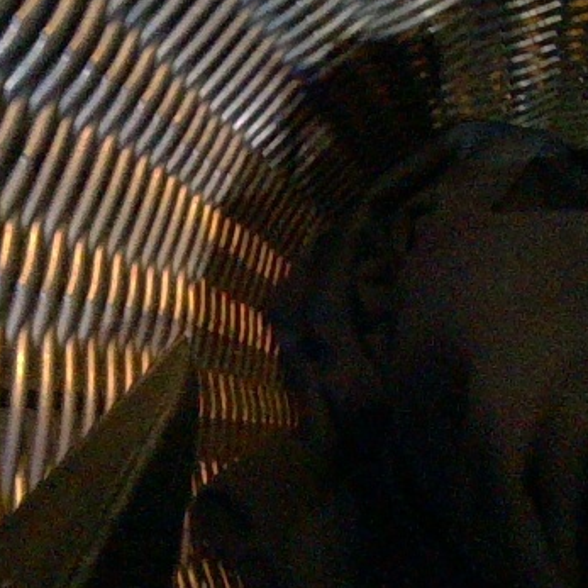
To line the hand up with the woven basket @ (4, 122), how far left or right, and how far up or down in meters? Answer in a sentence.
To line the gripper up with the woven basket @ (4, 122), it should move 0.073 meters left and 0.008 meters up.

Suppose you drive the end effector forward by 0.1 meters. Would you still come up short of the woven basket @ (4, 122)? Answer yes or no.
No.

